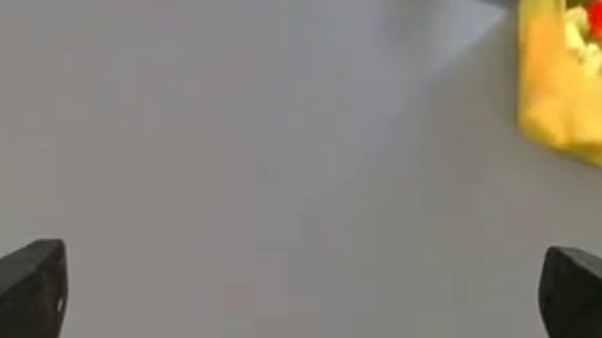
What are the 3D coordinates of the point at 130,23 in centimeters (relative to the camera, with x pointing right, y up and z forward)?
(-10.7, 9.1, 40.9)

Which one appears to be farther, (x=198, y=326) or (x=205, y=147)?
(x=205, y=147)

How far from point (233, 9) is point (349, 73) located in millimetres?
89

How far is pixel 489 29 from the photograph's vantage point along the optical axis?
0.519 meters

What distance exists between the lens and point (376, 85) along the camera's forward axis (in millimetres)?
440

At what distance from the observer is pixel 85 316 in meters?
0.285

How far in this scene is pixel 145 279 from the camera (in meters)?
0.305

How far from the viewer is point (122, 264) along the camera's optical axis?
1.003 ft

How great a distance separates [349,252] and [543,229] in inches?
4.97

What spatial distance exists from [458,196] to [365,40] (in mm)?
133

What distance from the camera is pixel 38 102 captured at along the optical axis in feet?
1.146

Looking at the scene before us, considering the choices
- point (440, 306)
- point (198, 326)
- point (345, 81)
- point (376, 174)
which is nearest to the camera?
point (198, 326)

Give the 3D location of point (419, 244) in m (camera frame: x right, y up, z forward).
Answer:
(0.062, -0.040, 0.369)

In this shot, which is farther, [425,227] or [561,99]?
[561,99]

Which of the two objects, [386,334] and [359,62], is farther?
[359,62]

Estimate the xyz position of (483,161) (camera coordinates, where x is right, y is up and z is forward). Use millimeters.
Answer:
(110, 4, 425)

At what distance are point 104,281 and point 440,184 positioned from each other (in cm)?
20.4

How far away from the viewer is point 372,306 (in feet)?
1.099

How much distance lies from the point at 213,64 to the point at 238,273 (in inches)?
5.70

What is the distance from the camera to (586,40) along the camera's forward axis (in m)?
0.528

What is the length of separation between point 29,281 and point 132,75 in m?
0.307

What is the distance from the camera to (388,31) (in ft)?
1.580

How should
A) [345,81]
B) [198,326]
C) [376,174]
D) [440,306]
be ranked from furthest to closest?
[345,81], [376,174], [440,306], [198,326]
